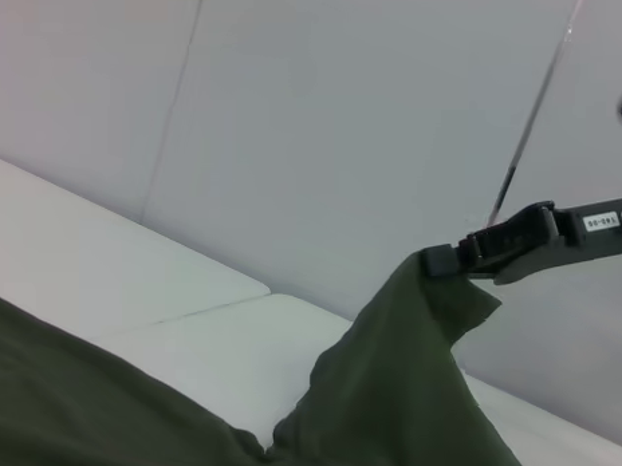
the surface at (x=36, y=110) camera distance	99 cm
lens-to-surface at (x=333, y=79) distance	84 cm
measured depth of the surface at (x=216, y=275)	83 cm
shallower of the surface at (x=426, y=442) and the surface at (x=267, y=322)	the surface at (x=426, y=442)
